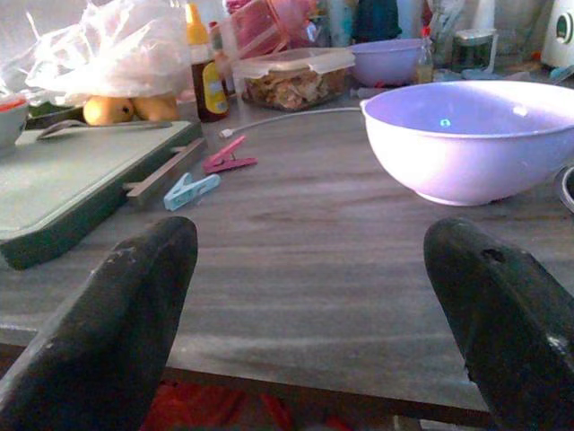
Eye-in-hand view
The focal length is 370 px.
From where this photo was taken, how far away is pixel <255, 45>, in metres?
Depth: 0.569m.
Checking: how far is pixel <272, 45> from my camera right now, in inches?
It's 22.2in away.
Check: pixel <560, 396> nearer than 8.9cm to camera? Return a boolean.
True
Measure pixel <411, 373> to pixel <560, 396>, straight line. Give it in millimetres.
Best guess: 92mm.
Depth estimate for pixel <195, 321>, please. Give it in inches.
6.9in from the camera.
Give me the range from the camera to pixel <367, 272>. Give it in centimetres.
I'd say 19.2cm.
